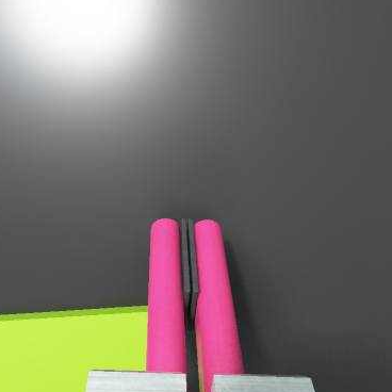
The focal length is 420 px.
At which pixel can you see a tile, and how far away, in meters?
(32, 375), 0.144 meters

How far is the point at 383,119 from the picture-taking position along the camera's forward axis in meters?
0.145

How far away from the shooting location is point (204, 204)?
0.479 feet

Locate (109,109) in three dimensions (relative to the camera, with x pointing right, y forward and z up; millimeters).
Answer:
(-30, 142, 30)

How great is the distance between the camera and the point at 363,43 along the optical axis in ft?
0.468

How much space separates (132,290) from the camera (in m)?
0.148

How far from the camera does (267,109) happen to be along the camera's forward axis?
0.144 m

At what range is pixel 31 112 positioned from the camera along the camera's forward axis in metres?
0.142

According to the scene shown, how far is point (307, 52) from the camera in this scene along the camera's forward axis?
143 mm

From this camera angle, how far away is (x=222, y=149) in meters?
0.145
